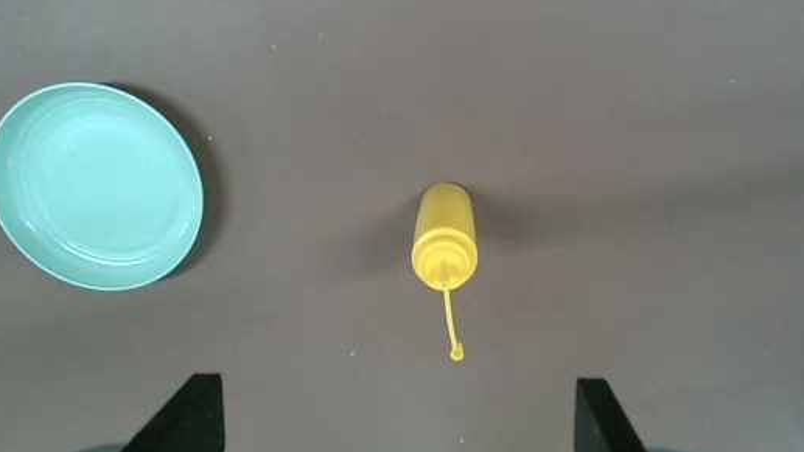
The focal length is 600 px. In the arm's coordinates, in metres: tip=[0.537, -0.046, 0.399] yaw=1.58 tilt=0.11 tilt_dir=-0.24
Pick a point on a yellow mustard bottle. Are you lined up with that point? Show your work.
Yellow mustard bottle: at (445, 235)
Spot straight below the gripper: (439, 140)
Offset right in the image: about 0.008 m
Offset up in the image: about -0.047 m
Image right, in the arm's axes = (cos(yaw), sin(yaw)) = (cos(1.58), sin(1.58)) = (-0.009, 1.000)
Image up, in the arm's axes = (-sin(yaw), cos(yaw)) = (-1.000, -0.009)
Move = offset right * image right + offset up * image up = 0.008 * (-0.009, 1.000) + (-0.047) * (-1.000, -0.009) = (0.047, 0.008) m
Goal = tip + move = (0.537, -0.046) + (0.047, 0.008) = (0.584, -0.038) m
Distance to move = sqrt(0.047^2 + 0.008^2) = 0.048 m
Lined up (within 0.02 m)? 0.048 >= 0.02, so no
